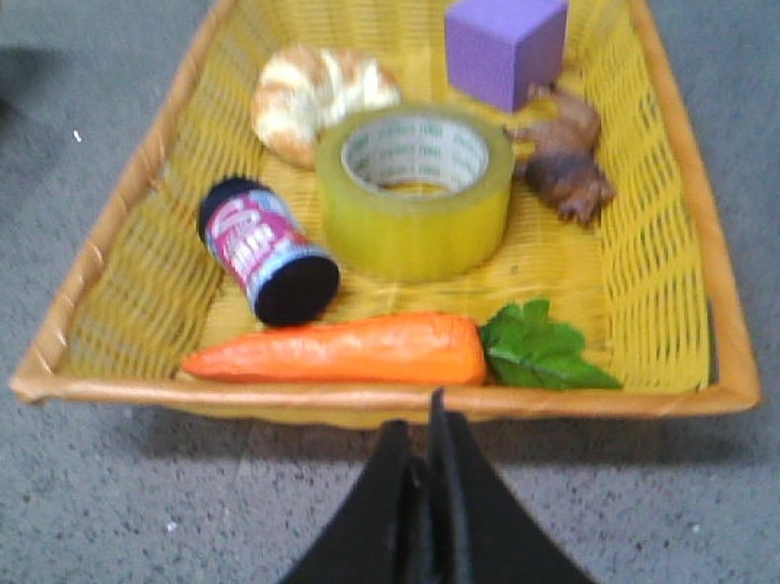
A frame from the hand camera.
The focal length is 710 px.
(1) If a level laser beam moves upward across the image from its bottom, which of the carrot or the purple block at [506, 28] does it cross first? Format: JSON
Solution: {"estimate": "the carrot"}
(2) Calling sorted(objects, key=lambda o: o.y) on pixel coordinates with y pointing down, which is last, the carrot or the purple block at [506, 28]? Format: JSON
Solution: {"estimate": "the carrot"}
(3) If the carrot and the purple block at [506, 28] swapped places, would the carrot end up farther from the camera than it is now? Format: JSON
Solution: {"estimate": "yes"}
